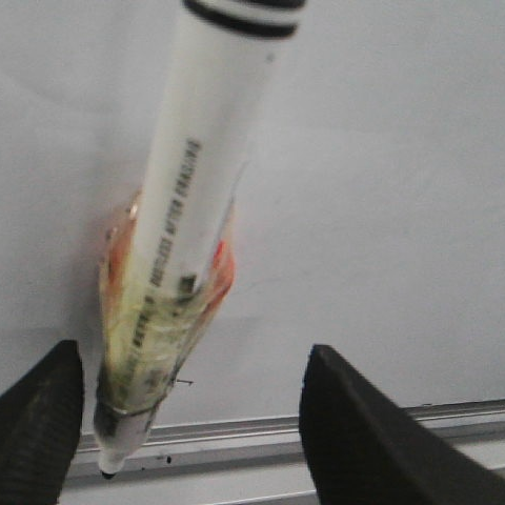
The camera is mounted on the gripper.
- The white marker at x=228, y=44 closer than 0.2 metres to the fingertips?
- Yes
